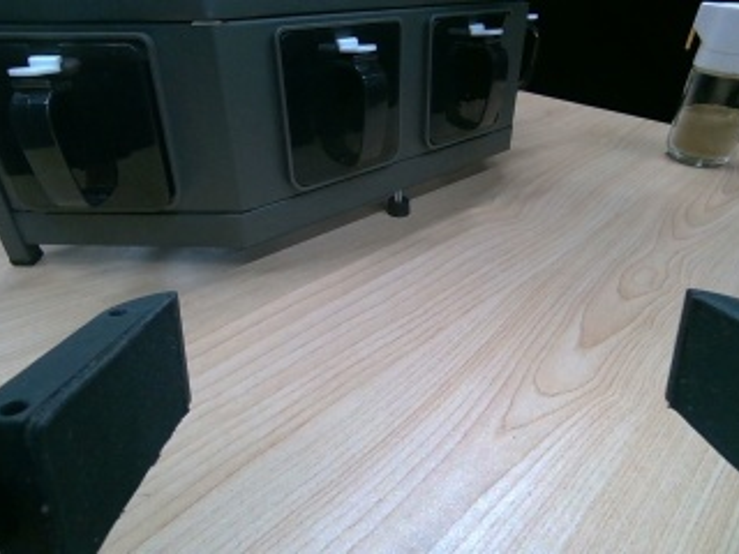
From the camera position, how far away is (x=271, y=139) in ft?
0.795

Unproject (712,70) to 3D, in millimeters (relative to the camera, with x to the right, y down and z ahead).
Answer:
(270, -163, 390)

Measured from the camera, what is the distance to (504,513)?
15.8 cm

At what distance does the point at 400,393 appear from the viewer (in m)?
0.201

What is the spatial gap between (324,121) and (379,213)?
0.099 metres

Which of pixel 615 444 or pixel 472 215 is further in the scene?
pixel 472 215

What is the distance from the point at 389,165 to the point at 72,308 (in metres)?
0.189

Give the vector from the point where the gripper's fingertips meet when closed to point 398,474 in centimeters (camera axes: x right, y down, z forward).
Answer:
(0.0, 5.9, 5.5)

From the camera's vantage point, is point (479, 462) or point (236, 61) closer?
point (479, 462)

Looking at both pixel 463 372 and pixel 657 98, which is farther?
pixel 657 98

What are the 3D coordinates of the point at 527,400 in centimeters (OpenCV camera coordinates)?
(6.3, 4.9, 19.9)

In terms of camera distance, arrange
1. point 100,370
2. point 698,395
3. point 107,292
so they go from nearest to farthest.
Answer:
point 100,370 < point 698,395 < point 107,292

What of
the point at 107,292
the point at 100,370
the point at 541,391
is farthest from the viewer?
the point at 107,292

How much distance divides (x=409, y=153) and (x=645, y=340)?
17.1cm

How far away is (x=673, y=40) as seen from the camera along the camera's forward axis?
2.480ft

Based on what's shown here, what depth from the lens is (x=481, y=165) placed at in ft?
1.412

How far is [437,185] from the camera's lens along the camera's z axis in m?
0.388

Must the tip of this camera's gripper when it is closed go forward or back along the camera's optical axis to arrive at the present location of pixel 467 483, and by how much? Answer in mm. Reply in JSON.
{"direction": "forward", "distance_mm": 53}

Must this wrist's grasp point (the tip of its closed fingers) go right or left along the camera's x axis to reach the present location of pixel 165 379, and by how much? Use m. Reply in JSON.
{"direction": "left", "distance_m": 0.044}

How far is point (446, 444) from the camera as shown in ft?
0.590

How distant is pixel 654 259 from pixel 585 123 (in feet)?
1.034

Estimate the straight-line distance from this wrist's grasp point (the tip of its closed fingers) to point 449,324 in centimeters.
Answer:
13.0

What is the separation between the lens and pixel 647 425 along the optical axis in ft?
0.623

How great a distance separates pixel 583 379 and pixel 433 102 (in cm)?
18.5

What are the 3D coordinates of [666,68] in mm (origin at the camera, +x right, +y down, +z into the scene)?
(461, -325, 772)

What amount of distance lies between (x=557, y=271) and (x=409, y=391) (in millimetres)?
133

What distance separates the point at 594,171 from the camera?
42.6cm
